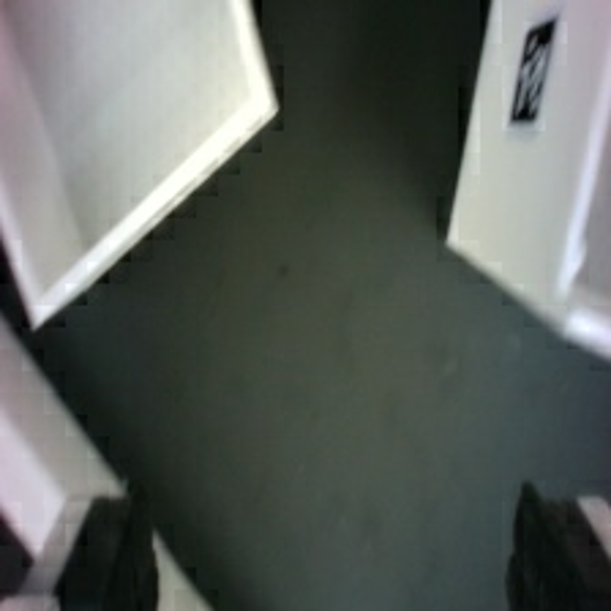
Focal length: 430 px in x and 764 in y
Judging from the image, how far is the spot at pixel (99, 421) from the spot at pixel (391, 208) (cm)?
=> 15.8
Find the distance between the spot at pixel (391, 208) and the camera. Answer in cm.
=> 21.1
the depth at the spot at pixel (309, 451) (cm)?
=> 22.4
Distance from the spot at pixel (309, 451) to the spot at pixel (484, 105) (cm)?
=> 12.6
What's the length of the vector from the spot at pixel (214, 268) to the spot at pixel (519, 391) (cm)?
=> 16.0
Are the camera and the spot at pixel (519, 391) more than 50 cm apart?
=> No.
